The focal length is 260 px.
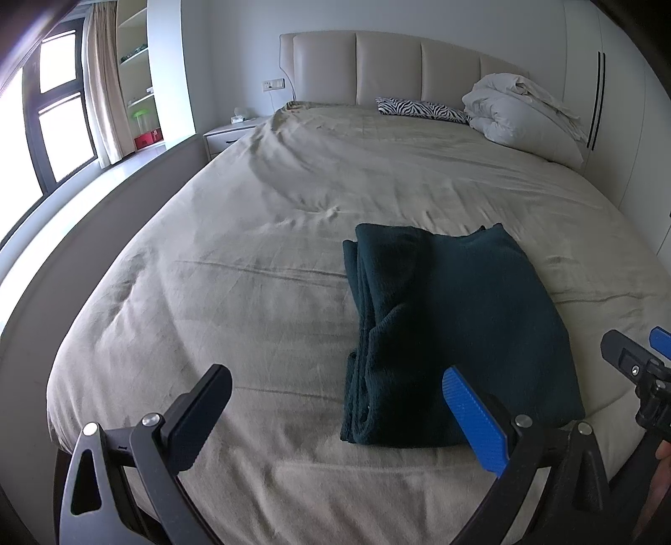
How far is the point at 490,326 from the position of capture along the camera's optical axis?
0.721 ft

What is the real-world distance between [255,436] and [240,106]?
95.86 inches

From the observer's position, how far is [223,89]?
157.5cm

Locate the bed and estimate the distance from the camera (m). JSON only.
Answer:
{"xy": [260, 268], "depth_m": 0.320}

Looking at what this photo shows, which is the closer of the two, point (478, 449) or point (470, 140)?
point (478, 449)

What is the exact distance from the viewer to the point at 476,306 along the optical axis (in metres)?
0.234

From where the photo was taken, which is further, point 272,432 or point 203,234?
point 203,234

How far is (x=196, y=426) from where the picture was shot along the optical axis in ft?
0.239

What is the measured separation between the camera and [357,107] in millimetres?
1452

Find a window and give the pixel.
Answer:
[59,126]

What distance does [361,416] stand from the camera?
0.588 feet

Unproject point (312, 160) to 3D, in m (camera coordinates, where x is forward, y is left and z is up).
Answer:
(0.607, 0.062, 0.336)

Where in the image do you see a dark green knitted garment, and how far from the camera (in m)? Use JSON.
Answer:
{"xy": [453, 323], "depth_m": 0.224}

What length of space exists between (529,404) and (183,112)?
2365mm

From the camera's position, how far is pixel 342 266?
0.322 meters

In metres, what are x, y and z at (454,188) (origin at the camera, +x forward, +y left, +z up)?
(0.500, -0.266, 0.229)

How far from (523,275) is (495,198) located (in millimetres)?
332

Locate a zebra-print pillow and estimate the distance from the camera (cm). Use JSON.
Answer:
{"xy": [420, 110], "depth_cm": 127.2}

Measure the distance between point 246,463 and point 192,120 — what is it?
7.239 feet

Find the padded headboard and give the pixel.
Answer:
(378, 67)

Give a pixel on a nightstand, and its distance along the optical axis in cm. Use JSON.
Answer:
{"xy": [229, 136], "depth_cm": 158.1}

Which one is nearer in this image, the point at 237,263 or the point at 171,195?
the point at 237,263

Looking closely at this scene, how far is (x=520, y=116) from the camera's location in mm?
784
